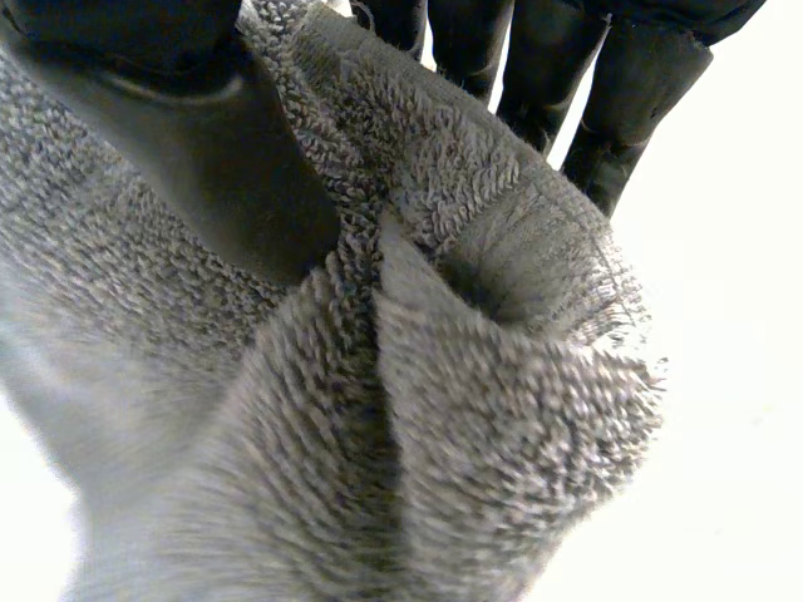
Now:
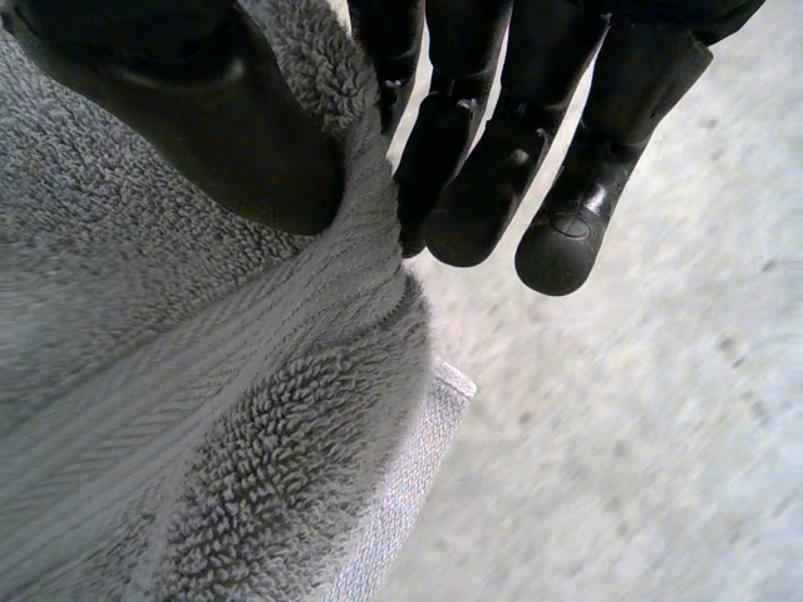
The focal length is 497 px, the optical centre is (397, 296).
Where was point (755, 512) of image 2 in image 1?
out of view
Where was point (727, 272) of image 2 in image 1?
out of view
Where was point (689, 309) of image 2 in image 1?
out of view
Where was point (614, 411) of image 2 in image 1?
out of view
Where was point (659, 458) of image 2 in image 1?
out of view
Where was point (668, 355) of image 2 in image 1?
out of view
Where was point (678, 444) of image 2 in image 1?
out of view
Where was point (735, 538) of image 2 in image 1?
out of view
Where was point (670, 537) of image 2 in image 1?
out of view
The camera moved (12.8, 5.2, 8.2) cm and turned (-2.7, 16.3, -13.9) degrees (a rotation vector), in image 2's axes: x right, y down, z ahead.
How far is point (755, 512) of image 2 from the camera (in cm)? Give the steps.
Match in image 1: out of view, so can't triangulate
Depth by eye: about 49.8 cm
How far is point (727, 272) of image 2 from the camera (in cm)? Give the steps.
Match in image 1: out of view, so can't triangulate
Depth by eye: about 57.8 cm
